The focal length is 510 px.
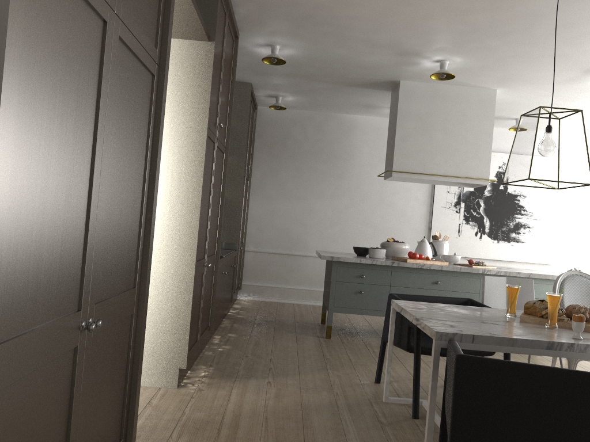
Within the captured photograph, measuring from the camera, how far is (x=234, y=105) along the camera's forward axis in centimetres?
523

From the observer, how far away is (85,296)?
4.38ft

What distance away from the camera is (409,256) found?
4.51m

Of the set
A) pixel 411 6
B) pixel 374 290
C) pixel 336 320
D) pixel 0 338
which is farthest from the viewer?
pixel 336 320

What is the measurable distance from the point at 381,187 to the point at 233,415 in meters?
4.26

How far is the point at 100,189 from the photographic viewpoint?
4.51ft

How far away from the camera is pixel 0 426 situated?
38.9 inches

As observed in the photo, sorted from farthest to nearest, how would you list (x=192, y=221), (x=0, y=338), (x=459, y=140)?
(x=459, y=140) → (x=192, y=221) → (x=0, y=338)

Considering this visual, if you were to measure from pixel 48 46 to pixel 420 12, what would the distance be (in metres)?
2.73

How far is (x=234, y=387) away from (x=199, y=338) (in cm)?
53

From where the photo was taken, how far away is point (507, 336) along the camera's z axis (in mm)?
2089

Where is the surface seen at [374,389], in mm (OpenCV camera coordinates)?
(486, 1029, 3110)

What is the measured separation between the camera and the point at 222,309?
4.44m

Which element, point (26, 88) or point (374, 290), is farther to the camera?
point (374, 290)

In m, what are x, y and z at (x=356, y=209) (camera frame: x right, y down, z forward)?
(0.76, -0.15, 6.29)

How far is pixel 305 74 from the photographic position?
4790 mm

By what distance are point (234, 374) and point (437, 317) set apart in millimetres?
1383

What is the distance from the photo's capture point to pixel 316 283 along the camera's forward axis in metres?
6.28

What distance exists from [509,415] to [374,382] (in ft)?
5.72

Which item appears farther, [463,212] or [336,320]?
[463,212]

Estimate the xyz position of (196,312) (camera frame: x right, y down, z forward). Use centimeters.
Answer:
(-62, 57, 318)

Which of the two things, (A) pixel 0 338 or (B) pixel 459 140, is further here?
(B) pixel 459 140

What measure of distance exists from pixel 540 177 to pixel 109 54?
6.06 metres
